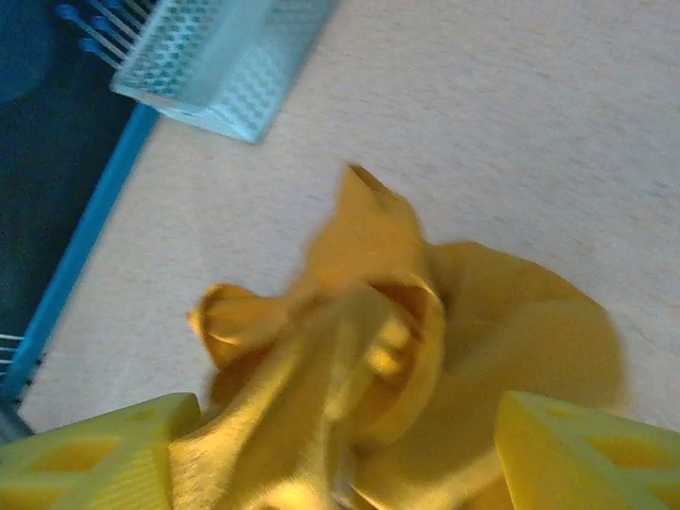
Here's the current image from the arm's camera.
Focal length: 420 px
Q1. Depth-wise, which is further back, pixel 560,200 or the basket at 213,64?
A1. the basket at 213,64

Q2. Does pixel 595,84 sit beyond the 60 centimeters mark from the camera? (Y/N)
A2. N

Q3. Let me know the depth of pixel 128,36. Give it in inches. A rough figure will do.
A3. about 24 inches

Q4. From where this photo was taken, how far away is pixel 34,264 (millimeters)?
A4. about 588 millimeters

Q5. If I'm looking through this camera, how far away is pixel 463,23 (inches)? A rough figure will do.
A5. about 16 inches

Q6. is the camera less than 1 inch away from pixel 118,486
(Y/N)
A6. N

